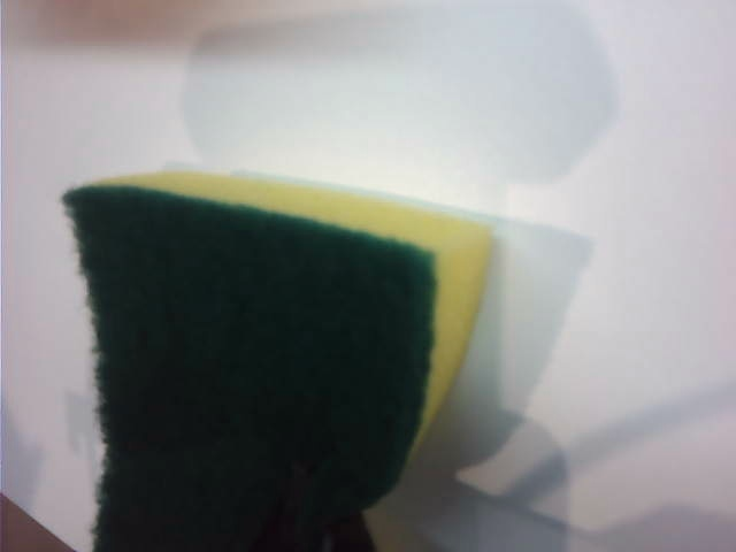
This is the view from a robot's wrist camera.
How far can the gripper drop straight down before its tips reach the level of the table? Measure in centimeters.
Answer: 1.7 cm
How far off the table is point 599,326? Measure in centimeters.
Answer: 0.0 cm
